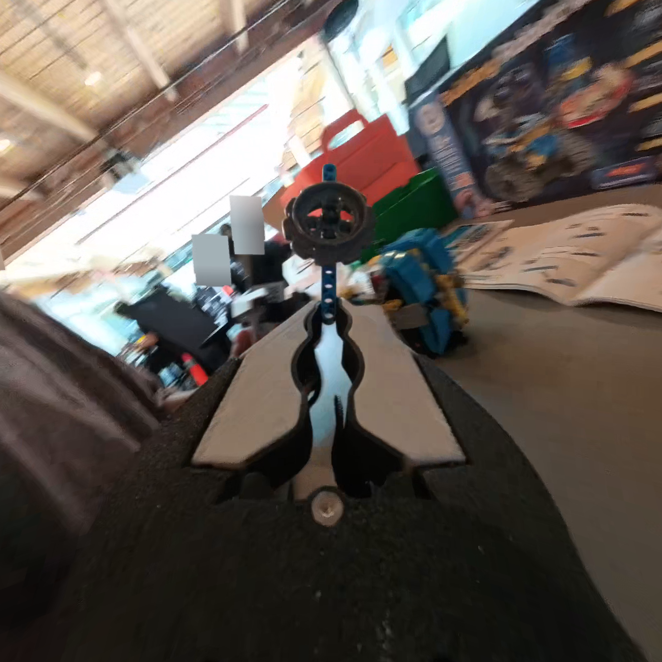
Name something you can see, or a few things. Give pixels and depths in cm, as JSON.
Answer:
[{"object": "blue model", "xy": [422, 286], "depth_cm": 24.0}, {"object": "blue holed beam", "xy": [329, 297], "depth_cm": 13.6}, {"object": "desk", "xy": [537, 394], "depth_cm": 19.7}, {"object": "grey toothed wheel", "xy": [329, 229], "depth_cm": 11.6}]

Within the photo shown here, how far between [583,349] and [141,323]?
1.38m

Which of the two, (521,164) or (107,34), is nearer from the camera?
(521,164)

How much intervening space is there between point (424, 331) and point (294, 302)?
135 millimetres

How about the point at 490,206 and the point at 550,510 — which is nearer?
the point at 550,510

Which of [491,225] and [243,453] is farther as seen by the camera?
[491,225]

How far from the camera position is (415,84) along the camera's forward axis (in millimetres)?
1222

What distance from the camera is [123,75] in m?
3.47

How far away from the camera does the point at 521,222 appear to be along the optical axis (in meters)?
0.42

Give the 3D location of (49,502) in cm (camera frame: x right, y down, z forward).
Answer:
(-21.5, 13.0, 21.2)

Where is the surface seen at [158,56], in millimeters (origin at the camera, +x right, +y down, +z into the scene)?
(-2197, -3508, 3543)

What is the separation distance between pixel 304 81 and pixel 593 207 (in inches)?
250.18

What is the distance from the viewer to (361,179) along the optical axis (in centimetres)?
72.2

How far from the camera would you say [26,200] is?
4.13m

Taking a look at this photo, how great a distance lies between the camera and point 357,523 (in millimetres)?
49

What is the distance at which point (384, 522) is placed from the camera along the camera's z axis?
0.162 feet

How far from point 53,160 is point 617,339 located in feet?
20.09

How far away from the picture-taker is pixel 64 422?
0.26 metres
